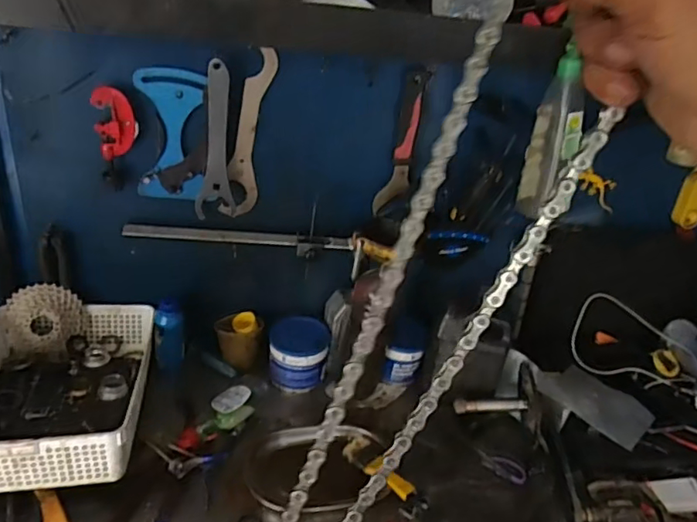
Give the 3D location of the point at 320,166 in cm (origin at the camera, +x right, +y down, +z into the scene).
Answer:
(-4.5, -15.1, 88.4)

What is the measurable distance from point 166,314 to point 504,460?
1.935 ft

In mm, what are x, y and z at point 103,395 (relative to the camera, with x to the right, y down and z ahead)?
(-370, 203, 834)

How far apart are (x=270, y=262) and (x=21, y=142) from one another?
0.41 m

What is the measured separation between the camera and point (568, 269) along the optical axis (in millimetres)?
1043

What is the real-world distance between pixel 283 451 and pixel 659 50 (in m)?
0.77

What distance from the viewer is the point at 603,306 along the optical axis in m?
1.06

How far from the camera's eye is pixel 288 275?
3.109ft

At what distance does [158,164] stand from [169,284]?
21.2 cm

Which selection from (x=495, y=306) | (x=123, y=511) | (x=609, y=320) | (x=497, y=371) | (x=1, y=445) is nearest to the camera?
(x=495, y=306)

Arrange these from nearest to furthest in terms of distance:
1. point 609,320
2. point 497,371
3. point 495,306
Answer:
1. point 495,306
2. point 497,371
3. point 609,320

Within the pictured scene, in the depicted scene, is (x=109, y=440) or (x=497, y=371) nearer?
(x=109, y=440)

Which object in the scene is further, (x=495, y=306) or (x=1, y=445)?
(x=1, y=445)

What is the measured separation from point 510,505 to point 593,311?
428 millimetres

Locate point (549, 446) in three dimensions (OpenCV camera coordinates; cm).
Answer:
(31.6, 29.3, 87.3)

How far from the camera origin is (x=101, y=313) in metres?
0.93

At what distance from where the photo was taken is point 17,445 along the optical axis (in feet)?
2.13

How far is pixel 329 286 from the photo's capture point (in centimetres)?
98.4

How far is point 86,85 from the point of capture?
0.76 meters

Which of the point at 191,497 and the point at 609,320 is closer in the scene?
the point at 191,497

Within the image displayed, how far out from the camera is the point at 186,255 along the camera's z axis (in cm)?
91.8

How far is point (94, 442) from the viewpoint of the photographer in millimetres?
668

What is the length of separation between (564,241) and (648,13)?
34.86 inches
